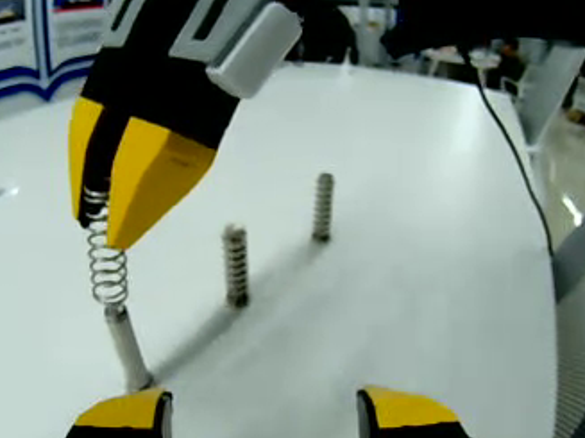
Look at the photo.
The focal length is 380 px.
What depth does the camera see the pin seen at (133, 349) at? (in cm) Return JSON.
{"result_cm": 16.3}
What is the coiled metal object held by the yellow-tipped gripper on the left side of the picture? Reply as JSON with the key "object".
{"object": "spring"}
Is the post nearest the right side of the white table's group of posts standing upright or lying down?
It is standing upright.
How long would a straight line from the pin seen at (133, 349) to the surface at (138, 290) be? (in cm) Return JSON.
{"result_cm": 9.8}
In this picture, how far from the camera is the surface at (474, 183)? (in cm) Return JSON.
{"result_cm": 45.9}
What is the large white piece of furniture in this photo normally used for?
A table is normally used for placing things on and working at.
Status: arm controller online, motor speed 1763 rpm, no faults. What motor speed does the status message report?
1763 rpm
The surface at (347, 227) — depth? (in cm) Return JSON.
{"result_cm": 34.7}
